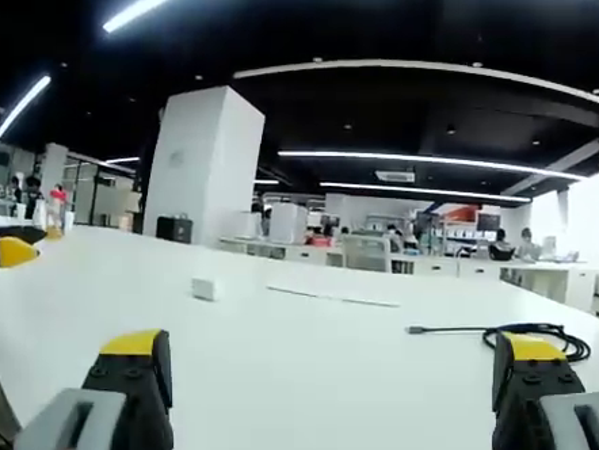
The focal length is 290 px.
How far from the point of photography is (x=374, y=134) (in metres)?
4.361

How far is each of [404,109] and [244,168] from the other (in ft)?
7.521

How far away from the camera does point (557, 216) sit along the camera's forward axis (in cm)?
427.0

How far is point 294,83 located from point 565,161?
4997mm

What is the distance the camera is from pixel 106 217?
5.907m

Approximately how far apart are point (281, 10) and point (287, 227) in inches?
82.01

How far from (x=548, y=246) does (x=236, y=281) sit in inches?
247.51

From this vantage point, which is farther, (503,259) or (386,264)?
(503,259)

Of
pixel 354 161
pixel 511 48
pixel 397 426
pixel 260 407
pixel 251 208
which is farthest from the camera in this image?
pixel 354 161

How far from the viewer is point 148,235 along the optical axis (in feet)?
10.746

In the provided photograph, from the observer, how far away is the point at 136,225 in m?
3.493

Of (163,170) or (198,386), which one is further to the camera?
(163,170)

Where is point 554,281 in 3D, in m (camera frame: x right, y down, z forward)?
(2.471, 0.600, 1.929)

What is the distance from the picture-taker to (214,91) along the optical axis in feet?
10.325

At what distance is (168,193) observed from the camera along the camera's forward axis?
3.212 metres

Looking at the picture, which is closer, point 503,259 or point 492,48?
point 492,48

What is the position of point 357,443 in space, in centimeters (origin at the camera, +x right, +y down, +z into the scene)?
(3.2, 14.1, 14.0)

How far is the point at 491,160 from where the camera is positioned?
14.002 ft

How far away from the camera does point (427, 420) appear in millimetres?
159

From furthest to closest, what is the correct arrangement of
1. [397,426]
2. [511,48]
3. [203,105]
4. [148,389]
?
[203,105], [511,48], [397,426], [148,389]

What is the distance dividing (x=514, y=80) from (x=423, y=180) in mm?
3135

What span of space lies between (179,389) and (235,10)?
289.0 centimetres

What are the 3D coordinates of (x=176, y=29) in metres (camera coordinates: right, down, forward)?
(-1.363, -2.014, 2.285)
